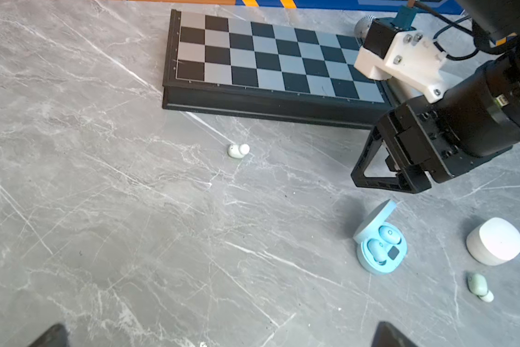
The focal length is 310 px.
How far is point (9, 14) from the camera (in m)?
0.461
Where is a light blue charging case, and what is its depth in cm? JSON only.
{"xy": [381, 244], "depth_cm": 31.9}
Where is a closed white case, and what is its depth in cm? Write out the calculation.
Pixel: (493, 240)
Edges: (472, 256), (516, 228)
Span in pixels = √((516 − 472)² + (256 − 228)²) = 52 px
Real span ≈ 6.1 cm
Depth = focal length × real span / span in pixels = 310 × 6.1 / 52 = 36.4 cm
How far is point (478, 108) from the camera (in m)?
0.224
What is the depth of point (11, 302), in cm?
26.2
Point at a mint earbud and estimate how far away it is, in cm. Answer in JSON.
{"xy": [477, 286], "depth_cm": 32.7}
